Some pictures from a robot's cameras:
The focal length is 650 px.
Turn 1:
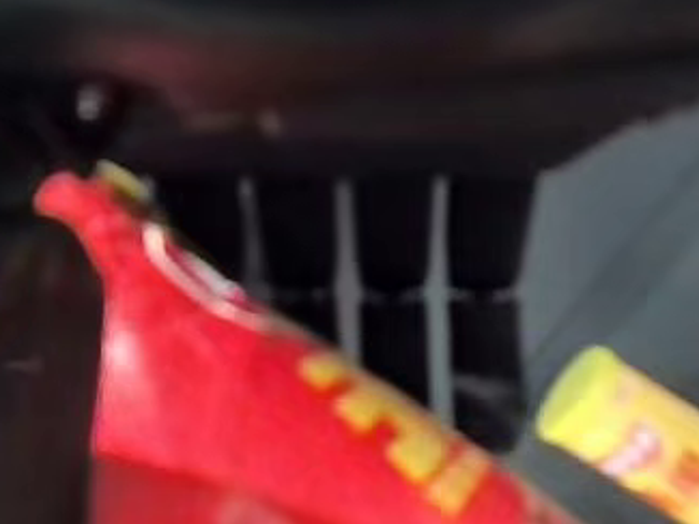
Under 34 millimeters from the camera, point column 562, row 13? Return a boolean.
False
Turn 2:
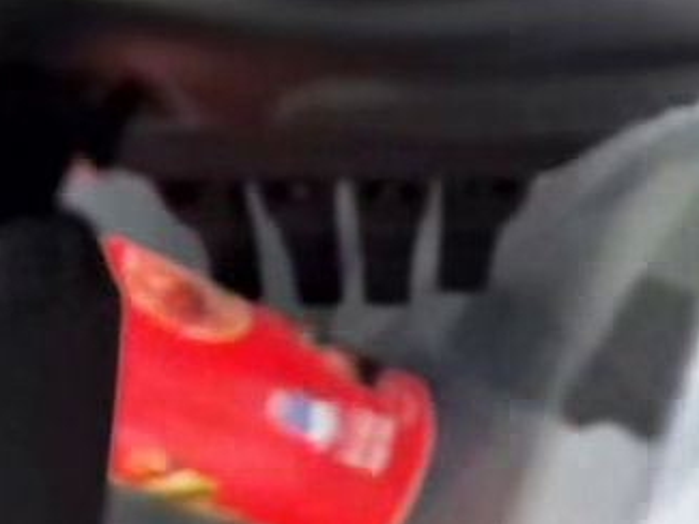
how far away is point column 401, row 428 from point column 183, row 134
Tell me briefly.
Close to 140 millimeters.
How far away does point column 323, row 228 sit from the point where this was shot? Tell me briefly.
113 millimeters.
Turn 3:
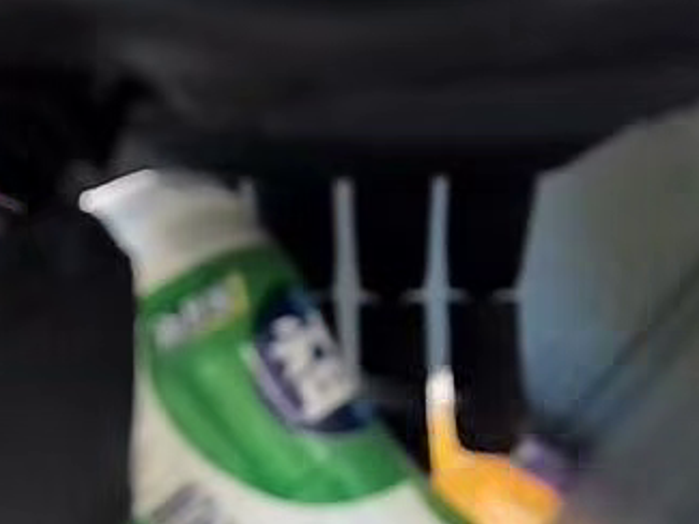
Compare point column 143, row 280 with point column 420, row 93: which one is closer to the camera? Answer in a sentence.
Point column 420, row 93 is nearer.
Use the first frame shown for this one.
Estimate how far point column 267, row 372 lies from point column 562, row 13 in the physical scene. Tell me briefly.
About 55 millimeters.
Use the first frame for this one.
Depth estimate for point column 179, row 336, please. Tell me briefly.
Close to 90 millimeters.
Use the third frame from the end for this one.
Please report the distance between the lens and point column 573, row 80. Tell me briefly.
About 63 millimeters from the camera.
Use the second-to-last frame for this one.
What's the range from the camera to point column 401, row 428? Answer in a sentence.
The depth is 190 millimeters.
